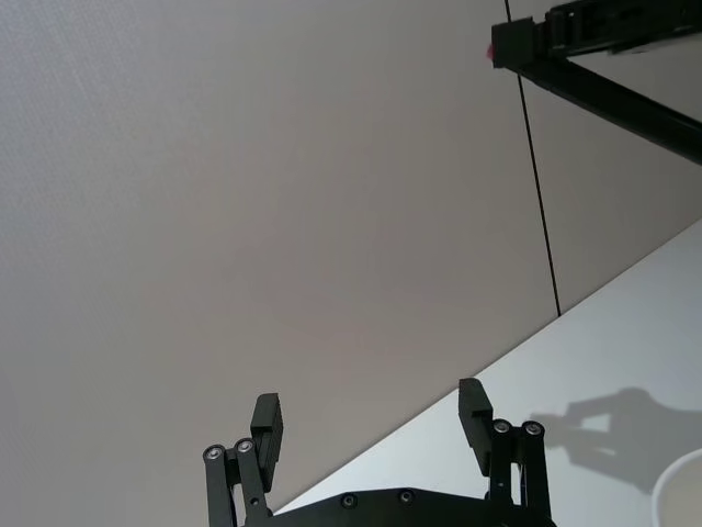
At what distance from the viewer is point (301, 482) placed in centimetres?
35.8

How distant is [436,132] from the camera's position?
0.381 metres

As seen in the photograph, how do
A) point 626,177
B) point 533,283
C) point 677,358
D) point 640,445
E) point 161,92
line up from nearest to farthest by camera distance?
point 161,92
point 640,445
point 677,358
point 533,283
point 626,177

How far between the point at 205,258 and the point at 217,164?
6.6 centimetres

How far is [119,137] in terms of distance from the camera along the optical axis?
26.6 centimetres

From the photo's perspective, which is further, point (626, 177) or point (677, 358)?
point (626, 177)

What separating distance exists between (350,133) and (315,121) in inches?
1.22

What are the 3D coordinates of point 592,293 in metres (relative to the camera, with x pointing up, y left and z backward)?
(-0.044, -0.287, -0.514)

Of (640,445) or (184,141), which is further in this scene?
(640,445)

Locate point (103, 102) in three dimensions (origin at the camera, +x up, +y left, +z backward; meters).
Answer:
(0.094, 0.151, -0.260)

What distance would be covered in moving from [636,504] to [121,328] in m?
0.361

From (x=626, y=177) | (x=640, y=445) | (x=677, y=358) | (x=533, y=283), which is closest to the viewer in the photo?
(x=640, y=445)

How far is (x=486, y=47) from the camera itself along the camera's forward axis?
15.59 inches

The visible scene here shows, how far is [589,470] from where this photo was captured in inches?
12.35

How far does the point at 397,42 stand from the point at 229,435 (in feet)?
1.105

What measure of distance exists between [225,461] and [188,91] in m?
0.233

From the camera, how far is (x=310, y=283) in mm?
343

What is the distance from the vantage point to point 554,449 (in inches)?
13.21

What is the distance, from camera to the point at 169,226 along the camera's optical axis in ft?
0.942

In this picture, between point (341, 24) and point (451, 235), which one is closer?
point (341, 24)

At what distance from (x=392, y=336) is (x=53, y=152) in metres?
0.284

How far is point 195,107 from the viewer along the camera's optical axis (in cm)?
28.5

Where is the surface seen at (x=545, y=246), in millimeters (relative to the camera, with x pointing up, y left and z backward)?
(11, -211, -472)
